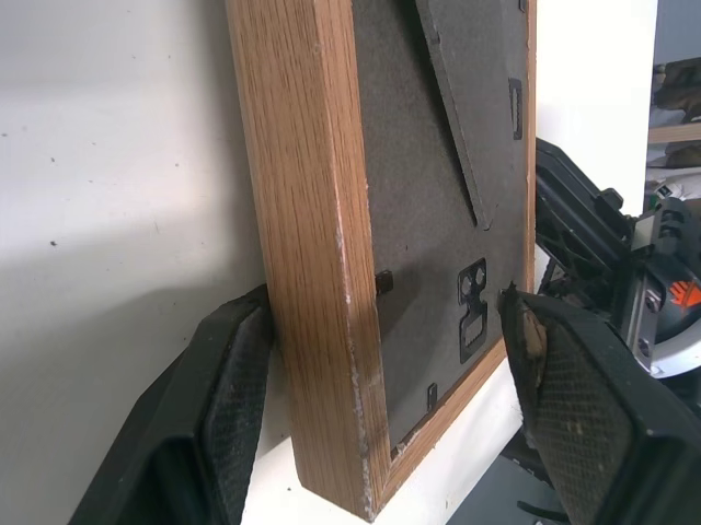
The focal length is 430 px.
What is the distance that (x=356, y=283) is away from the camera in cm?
8.4

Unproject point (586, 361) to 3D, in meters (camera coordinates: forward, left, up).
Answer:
(0.069, -0.038, -0.015)

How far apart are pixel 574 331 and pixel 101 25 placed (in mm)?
101

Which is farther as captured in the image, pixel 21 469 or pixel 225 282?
pixel 225 282

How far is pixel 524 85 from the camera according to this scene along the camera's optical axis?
6.32 inches

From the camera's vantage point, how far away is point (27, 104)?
0.071 meters

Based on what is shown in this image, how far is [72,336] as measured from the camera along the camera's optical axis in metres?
0.079

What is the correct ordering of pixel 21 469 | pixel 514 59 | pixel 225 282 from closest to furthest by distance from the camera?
pixel 21 469 → pixel 225 282 → pixel 514 59

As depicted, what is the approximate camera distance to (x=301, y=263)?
86 millimetres

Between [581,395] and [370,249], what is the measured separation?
0.148 feet

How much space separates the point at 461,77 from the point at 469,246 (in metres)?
0.050

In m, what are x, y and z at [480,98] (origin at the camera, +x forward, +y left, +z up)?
(0.125, -0.038, 0.048)

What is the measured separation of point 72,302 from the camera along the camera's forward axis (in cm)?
7.9

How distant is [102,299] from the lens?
3.25 inches

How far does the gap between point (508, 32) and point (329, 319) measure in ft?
0.391

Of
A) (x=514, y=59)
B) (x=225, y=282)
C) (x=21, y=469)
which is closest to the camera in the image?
(x=21, y=469)

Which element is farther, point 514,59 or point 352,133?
point 514,59

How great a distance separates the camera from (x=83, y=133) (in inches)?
3.07

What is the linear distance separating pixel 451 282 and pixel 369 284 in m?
0.048

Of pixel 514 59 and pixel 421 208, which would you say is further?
pixel 514 59

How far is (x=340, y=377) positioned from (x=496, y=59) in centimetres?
10.8

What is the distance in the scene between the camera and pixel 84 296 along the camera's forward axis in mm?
80

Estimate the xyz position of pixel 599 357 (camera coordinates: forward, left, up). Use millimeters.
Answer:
(68, -40, -15)
